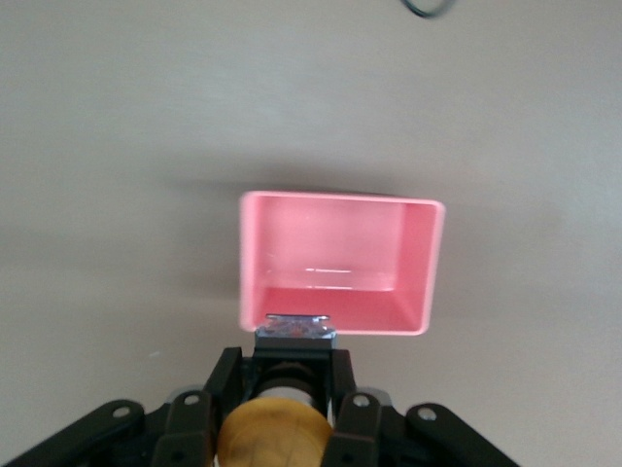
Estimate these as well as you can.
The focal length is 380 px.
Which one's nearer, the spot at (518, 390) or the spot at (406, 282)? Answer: the spot at (406, 282)
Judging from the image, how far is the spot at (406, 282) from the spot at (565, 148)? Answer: 19.0 centimetres
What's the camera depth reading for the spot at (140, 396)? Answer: 37.4 centimetres
